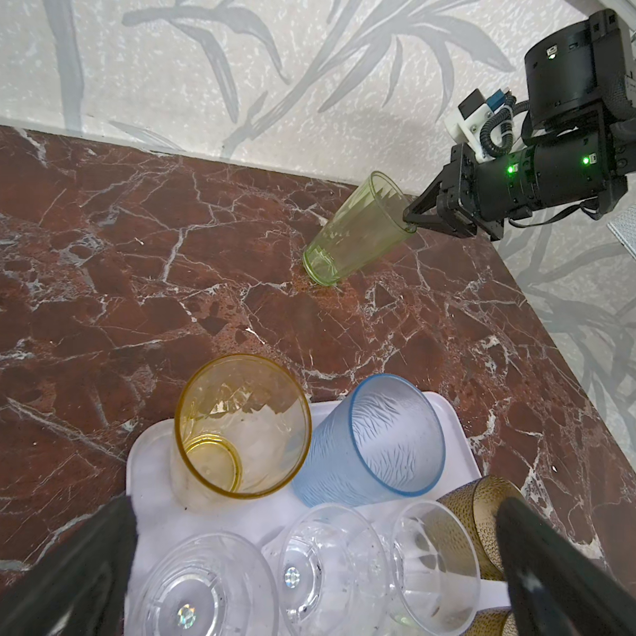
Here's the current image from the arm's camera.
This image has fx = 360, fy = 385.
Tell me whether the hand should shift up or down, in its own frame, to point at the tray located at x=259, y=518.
down
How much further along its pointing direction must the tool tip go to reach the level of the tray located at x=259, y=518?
0.150 m
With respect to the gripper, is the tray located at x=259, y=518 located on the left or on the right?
left
